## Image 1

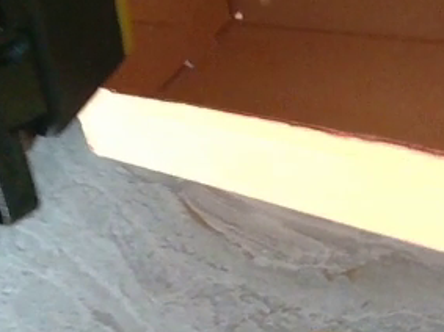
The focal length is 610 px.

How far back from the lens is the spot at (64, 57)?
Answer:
16.1cm.
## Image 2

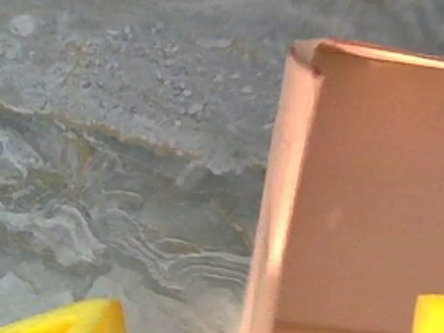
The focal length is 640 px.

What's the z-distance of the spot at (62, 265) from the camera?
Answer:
25.4cm.
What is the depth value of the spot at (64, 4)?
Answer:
27.3cm.
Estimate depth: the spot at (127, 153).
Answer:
26.0cm.
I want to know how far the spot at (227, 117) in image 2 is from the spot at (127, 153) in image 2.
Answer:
4.2cm.
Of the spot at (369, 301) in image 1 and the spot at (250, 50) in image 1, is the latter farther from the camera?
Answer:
Yes.
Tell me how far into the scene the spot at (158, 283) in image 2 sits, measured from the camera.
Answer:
25.1cm.
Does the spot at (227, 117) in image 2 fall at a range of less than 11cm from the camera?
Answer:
No.
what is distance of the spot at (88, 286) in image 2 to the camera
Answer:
25.2cm.
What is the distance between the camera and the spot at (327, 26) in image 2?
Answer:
26.6cm.
